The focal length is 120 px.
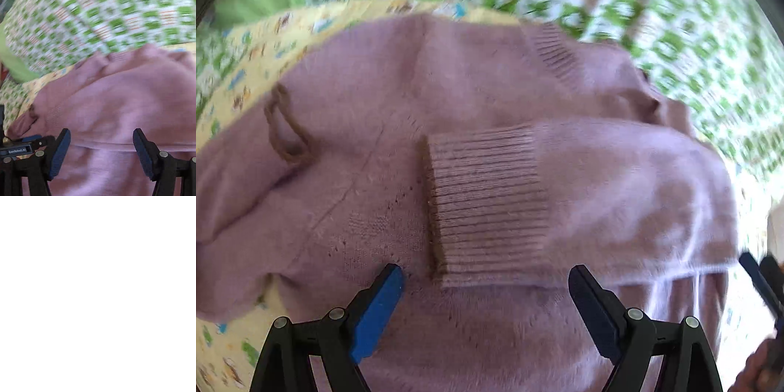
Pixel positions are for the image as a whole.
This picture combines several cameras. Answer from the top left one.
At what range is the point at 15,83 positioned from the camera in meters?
0.589

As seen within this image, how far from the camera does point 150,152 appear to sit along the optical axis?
75 mm

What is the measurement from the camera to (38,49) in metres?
0.378

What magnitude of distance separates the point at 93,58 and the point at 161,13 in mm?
211

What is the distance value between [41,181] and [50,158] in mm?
23

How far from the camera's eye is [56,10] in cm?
23.9

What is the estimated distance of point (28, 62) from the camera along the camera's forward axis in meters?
0.452

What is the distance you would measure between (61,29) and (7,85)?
51.1cm

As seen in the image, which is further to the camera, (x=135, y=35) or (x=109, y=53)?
(x=109, y=53)

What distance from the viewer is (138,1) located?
17.8 cm

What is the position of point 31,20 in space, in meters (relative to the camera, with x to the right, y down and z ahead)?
(-0.213, -0.245, 0.274)

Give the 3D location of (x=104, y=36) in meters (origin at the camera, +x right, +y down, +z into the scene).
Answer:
(0.015, -0.161, 0.280)

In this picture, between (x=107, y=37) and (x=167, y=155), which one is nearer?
(x=167, y=155)

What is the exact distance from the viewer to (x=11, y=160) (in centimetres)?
6.2

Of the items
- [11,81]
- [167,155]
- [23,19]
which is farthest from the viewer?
[11,81]

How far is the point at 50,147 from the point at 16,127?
0.429 metres

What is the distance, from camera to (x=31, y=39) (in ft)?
1.107
